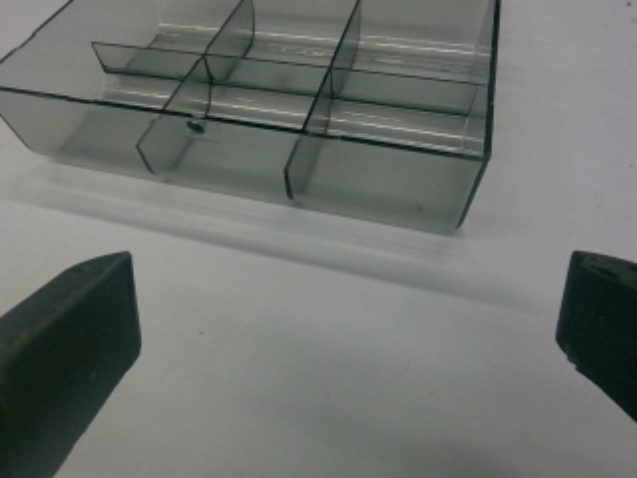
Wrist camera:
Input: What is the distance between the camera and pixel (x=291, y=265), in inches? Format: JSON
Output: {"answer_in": 6.2}
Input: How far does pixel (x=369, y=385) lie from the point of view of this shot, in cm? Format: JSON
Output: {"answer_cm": 13.2}
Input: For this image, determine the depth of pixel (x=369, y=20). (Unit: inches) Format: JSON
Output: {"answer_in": 9.1}
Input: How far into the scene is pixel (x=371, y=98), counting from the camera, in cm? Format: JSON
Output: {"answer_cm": 20.7}
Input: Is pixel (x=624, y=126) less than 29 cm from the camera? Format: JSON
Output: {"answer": true}
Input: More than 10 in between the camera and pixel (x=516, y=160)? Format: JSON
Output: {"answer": false}
